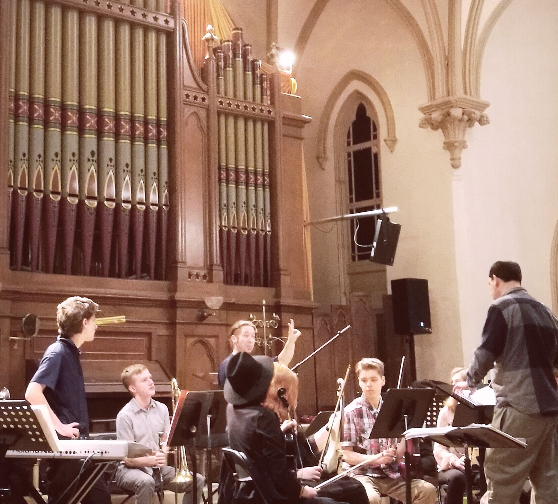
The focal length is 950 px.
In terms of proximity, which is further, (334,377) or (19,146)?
(334,377)

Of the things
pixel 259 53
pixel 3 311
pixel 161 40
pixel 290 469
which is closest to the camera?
pixel 290 469

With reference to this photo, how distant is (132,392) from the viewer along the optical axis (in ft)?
24.6

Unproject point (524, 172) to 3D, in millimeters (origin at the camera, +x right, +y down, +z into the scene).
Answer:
(3364, -1096, 13198)

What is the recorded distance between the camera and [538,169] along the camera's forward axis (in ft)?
44.0

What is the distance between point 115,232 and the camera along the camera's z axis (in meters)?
9.74

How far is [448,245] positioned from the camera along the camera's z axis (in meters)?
12.0

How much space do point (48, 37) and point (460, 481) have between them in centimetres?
591

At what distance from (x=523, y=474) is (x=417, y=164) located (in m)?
7.47

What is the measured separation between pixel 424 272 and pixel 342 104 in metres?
3.06

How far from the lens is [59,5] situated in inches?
383

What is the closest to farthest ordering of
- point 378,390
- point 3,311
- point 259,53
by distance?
point 378,390
point 3,311
point 259,53

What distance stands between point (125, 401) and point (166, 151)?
2.73 metres

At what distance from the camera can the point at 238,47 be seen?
36.2ft

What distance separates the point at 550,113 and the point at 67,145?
747cm

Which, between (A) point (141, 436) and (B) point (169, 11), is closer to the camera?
(A) point (141, 436)

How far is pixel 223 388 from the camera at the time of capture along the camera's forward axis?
5.56 metres

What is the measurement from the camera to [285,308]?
10603 mm

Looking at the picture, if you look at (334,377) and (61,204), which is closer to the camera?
(61,204)

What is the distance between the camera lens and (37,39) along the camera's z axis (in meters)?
9.53

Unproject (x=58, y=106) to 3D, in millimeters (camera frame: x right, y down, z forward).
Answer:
(-2240, -1486, 9538)

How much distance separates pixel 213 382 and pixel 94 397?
1510mm

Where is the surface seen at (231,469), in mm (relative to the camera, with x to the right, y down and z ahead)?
(-300, 1352, 5976)
